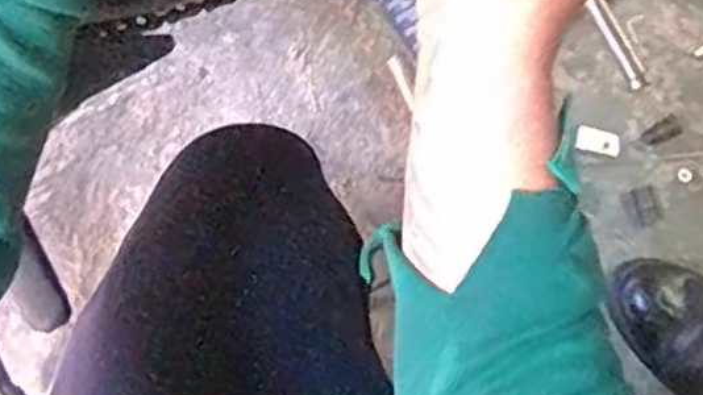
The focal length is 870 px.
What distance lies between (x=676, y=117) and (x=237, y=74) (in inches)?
19.00

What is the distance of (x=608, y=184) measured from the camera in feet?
3.07

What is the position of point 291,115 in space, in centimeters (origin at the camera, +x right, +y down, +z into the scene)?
(-6.7, -9.2, 96.2)

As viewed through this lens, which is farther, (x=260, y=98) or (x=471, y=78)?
(x=260, y=98)

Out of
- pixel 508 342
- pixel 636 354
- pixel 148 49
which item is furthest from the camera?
pixel 636 354

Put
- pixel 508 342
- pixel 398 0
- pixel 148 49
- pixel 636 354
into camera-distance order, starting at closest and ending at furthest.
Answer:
pixel 508 342, pixel 398 0, pixel 148 49, pixel 636 354

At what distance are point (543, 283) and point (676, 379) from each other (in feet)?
1.87

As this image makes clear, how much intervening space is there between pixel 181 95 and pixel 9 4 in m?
0.63

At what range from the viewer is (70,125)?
37.30 inches

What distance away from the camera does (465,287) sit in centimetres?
36.3

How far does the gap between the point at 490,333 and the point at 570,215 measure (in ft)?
0.20

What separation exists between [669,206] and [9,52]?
0.76m

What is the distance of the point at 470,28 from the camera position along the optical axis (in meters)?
0.36

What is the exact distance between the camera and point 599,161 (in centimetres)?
94.4

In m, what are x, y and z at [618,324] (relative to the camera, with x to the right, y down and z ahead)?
(0.271, 0.129, 0.893)

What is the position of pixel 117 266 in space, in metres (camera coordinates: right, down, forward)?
(-0.170, 0.050, 0.627)

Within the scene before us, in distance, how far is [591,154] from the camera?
0.95 meters

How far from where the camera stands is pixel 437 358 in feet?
1.22

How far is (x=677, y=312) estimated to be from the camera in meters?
0.86

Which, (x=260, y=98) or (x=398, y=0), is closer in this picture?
(x=398, y=0)

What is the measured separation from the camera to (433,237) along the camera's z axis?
1.224 feet

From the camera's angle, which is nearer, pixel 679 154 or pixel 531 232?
pixel 531 232

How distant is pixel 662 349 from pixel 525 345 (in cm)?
56.7
